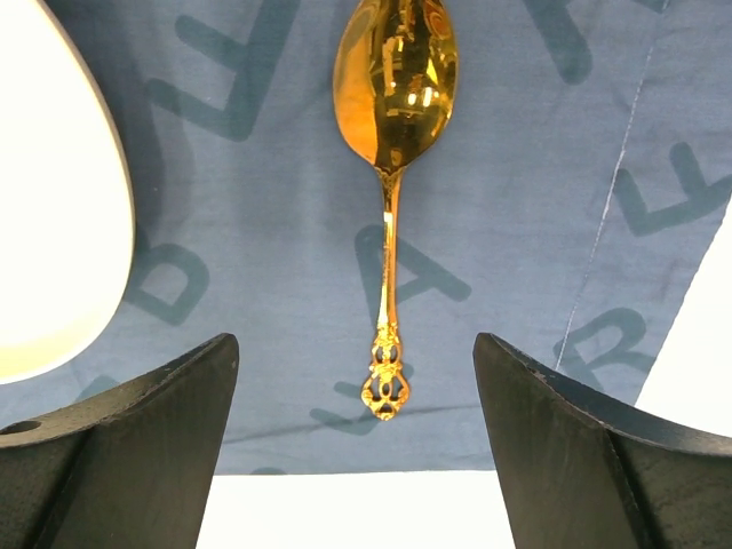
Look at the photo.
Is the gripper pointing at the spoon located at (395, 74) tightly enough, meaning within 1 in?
No.
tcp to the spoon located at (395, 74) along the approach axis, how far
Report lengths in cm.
The along-axis distance from the fingertips to the spoon located at (395, 74) works out to 5.9 cm.
